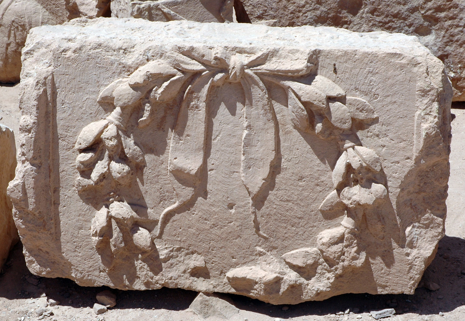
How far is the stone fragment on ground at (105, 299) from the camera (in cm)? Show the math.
Edge pixels: (96, 297), (116, 297)
Real span ~ 8.5 cm
Apparent span = 116 - 96 = 20 px
Focal length ~ 490 px
Distance from the camera = focal length * real span / apparent span = 490 * 8.5 / 20 = 208.2 cm
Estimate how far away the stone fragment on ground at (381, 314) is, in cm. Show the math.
Edge pixels: (370, 314), (395, 311)
Real span ~ 10.3 cm
Apparent span = sqrt((395 - 370)**2 + (314 - 311)**2) = 25 px
Distance from the camera = focal length * real span / apparent span = 490 * 10.3 / 25 = 201.9 cm
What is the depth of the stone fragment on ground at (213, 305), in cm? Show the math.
Edge pixels: (189, 306), (239, 310)
Real span ~ 20.5 cm
Apparent span = sqrt((239 - 189)**2 + (310 - 306)**2) = 50 px
Distance from the camera = focal length * real span / apparent span = 490 * 20.5 / 50 = 200.9 cm
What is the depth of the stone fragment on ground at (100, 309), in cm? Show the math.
Edge pixels: (92, 308), (107, 308)
Real span ~ 5.9 cm
Apparent span = 107 - 92 = 15 px
Distance from the camera = focal length * real span / apparent span = 490 * 5.9 / 15 = 192.7 cm
